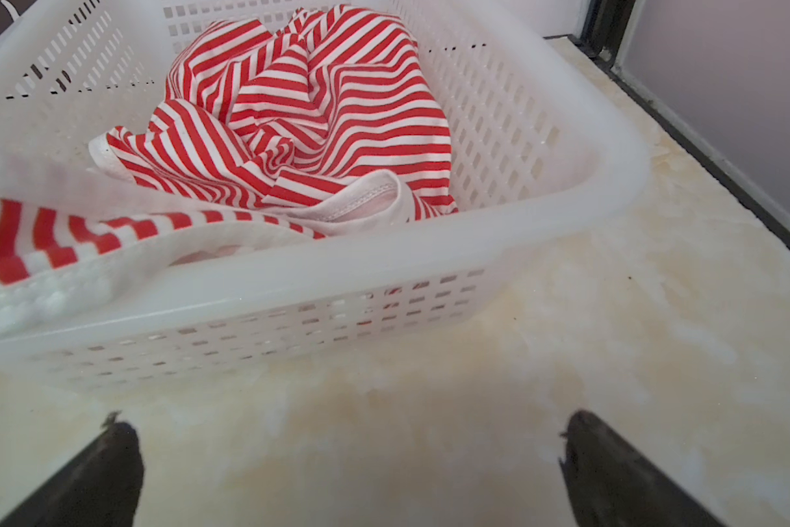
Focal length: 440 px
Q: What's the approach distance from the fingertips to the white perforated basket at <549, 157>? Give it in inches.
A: It's 4.0 in.
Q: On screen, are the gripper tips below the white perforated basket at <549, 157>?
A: Yes.
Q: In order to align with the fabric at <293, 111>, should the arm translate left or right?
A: I'm going with left.
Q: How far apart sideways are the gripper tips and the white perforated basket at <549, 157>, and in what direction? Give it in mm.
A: It comes to 76 mm to the right.
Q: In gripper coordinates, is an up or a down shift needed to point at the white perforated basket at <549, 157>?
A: Move up.
